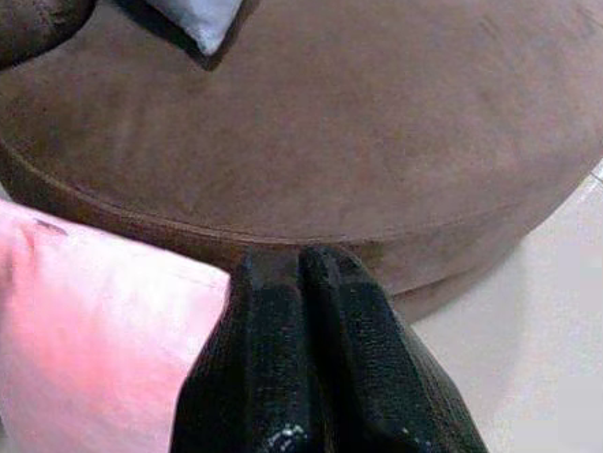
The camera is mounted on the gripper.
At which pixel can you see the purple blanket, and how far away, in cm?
purple blanket not visible
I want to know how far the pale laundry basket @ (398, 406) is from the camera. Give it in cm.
not in the image
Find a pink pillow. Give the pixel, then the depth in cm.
(77, 348), 40.8 cm
